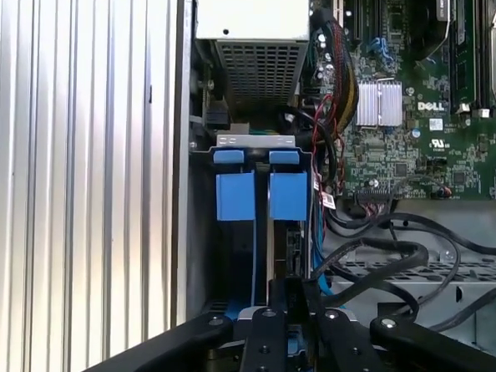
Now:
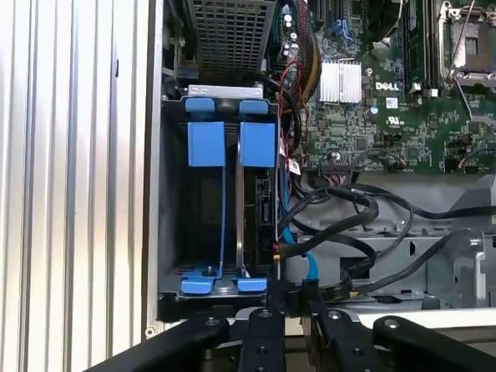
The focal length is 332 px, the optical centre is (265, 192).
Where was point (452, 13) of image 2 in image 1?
out of view
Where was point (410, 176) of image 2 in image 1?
[456, 203]
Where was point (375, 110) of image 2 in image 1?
[417, 134]
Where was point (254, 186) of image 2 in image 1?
[285, 238]
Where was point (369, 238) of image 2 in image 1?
[410, 282]
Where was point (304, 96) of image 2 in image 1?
[339, 127]
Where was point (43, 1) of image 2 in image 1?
[81, 33]
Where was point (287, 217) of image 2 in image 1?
[322, 267]
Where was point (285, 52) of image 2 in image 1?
[319, 74]
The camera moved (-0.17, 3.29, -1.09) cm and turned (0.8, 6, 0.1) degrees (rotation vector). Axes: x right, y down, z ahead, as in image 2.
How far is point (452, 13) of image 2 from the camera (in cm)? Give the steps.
Same point in image 1: out of view, so can't triangulate
Depth ≈ 35.9 cm
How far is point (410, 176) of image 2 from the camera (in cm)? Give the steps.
Same point in image 1: (456, 203)
Lens distortion: small
With the camera's turn undone = (456, 203) rotated by (-0.8, -6, -0.1) degrees = (412, 207)
Shift in y = 207 - 176 = 31 px
Pixels from centre = 207 - 192 = 15 px
Depth = (focal length × move down - pixels from centre × move ahead) / shift = (332 × 3.29 - 15 × (-1.09)) / 31 = (1092.28 - (-16.35)) / 31 = 1108.63 / 31 = 35.8 cm
